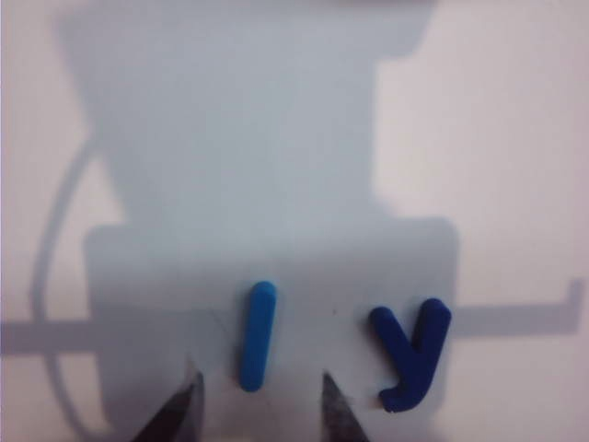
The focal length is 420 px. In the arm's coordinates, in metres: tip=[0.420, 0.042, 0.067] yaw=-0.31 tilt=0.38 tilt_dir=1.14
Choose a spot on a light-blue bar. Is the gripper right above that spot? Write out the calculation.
Light-blue bar: pixel (256, 336)
Spot straight below the gripper: (265, 332)
Error right in the picture ≈ -0.003 m
Error up in the picture ≈ -0.001 m
Picture right, in the arm's axes = (cos(yaw), sin(yaw)) = (cos(-0.31), sin(-0.31)) = (0.952, -0.305)
Picture up, in the arm's axes = (-sin(yaw), cos(yaw)) = (0.305, 0.952)
Move = error right · picture right + error up · picture up = -0.003 · (0.952, -0.305) + (-0.001) · (0.305, 0.952) = (-0.003, 0.000) m
Target = tip + move = (0.420, 0.042) + (-0.003, 0.000) = (0.417, 0.042) m
Distance to move = √((-0.003)² + 0.000²) = 0.003 m
Lined up (within 0.02 m)? 0.003 < 0.02, so yes
